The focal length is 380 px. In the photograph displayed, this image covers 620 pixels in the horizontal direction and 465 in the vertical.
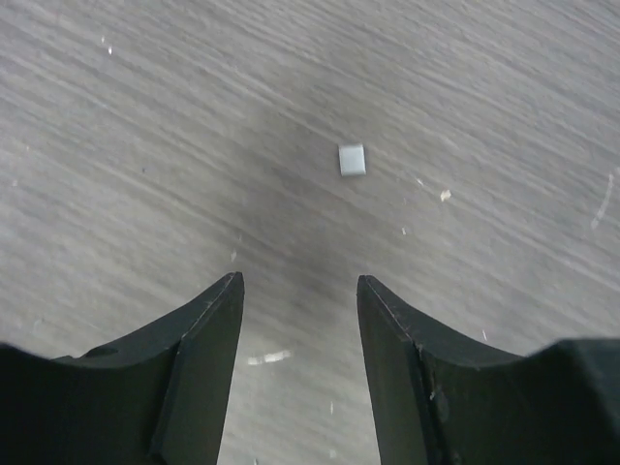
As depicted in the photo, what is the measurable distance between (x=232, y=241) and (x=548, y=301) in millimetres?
167

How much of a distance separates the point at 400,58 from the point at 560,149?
0.095 meters

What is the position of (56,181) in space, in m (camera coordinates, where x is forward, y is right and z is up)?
(0.191, -0.125, 0.028)

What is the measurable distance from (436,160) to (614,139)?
0.093m

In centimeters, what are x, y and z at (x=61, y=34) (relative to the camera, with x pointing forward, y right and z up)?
(18.8, -12.1, 10.1)

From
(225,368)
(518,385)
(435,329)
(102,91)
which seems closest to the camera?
(518,385)

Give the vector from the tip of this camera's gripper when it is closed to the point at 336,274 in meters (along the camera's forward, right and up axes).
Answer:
(0.045, 0.018, -0.001)

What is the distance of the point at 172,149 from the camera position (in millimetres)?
191

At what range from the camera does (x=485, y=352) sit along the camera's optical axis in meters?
0.072

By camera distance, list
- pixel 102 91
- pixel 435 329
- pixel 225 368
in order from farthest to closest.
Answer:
pixel 102 91 > pixel 225 368 > pixel 435 329

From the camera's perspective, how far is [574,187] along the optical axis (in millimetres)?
195

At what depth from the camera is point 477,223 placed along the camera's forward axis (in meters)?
0.195

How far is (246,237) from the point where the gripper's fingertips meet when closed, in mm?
55

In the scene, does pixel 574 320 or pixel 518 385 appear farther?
pixel 574 320

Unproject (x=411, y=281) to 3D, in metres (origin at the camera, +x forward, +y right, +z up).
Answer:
(0.196, 0.055, -0.023)

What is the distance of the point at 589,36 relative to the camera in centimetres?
19.2

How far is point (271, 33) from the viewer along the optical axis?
0.621 ft

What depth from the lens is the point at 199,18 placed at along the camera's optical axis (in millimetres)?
188

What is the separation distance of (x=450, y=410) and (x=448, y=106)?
172mm

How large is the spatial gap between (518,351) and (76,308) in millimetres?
231

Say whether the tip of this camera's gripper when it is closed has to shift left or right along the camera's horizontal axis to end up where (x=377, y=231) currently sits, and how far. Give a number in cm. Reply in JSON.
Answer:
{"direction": "right", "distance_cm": 3.9}

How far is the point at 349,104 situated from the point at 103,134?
0.409 ft

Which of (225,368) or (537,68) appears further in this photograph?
(537,68)

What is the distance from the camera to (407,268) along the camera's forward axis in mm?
195

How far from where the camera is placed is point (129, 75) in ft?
0.620

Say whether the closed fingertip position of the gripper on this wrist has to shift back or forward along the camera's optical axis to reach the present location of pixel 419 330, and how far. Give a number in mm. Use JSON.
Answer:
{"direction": "back", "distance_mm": 61}

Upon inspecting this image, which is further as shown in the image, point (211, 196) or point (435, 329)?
point (211, 196)
